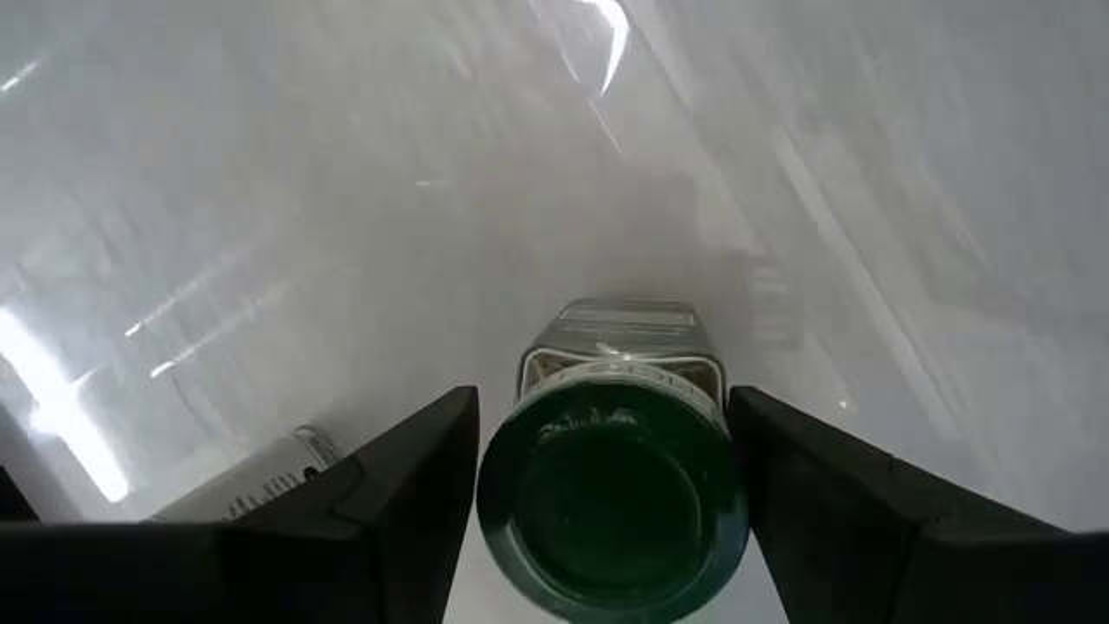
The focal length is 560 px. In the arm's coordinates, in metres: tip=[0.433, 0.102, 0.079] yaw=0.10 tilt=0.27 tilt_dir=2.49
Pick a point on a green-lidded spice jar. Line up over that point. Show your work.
Green-lidded spice jar: at (610, 503)
Where the gripper would land: (610, 415)
Gap right in the picture ~ 0.002 m
Gap up in the picture ~ -0.006 m
Picture right, in the arm's axes = (cos(yaw), sin(yaw)) = (cos(0.10), sin(0.10)) = (0.995, 0.100)
Picture up, in the arm's axes = (-sin(yaw), cos(yaw)) = (-0.100, 0.995)
Move = gap right * picture right + gap up * picture up = 0.002 * (0.995, 0.100) + (-0.006) * (-0.100, 0.995) = (0.003, -0.006) m
New position = tip + move = (0.433, 0.102) + (0.003, -0.006) = (0.436, 0.096) m
Distance to move = sqrt(0.003**2 + (-0.006)**2) = 0.007 m
Lined up already (within 0.02 m)? 0.007 < 0.02, so yes
